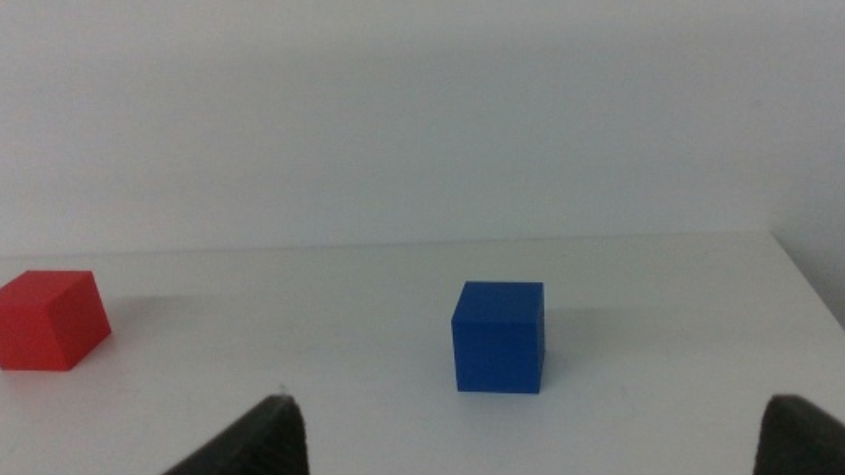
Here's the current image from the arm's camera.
Operator: Fingertips: closer than 8.2in to the blue cube at x=499, y=335? (yes/no)
Robot: no
